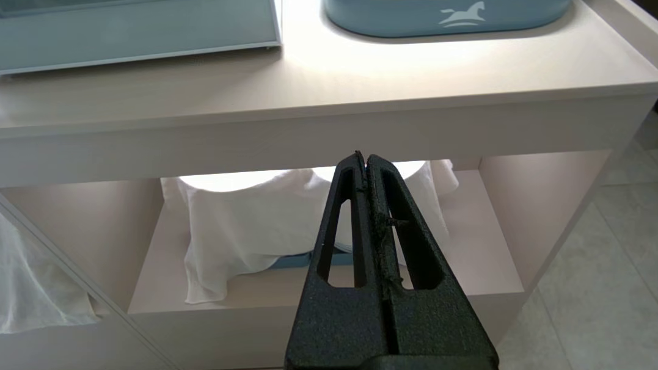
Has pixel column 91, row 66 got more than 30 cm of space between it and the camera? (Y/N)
Y.
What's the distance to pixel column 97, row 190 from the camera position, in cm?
About 75.2 cm.
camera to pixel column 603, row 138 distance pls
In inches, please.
About 19.6 in.
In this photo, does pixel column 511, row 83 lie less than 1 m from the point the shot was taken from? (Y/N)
Y.
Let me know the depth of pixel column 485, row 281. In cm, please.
About 82.7 cm.
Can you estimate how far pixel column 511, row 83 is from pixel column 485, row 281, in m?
About 0.516 m.
